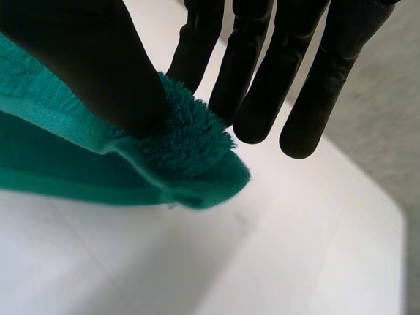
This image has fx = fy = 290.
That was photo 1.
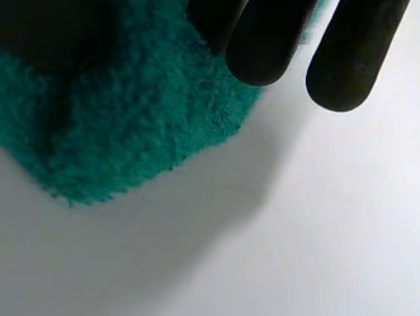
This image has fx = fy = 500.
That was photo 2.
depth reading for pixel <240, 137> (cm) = 16.1
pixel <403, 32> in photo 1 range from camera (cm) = 50.0
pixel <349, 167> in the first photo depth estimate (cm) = 59.8
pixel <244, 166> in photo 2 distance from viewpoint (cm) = 15.6
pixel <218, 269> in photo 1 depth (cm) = 28.4
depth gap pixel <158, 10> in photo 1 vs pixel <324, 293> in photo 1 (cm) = 28.1
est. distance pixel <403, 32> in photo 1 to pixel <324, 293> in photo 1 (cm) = 46.4
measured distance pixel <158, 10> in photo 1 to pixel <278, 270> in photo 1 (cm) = 56.3
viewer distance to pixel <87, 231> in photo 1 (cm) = 24.3
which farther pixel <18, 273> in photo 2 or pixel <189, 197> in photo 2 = pixel <189, 197> in photo 2
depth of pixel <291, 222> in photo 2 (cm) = 15.5
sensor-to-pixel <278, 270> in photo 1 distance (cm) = 32.0
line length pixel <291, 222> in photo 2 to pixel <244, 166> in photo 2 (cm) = 2.2
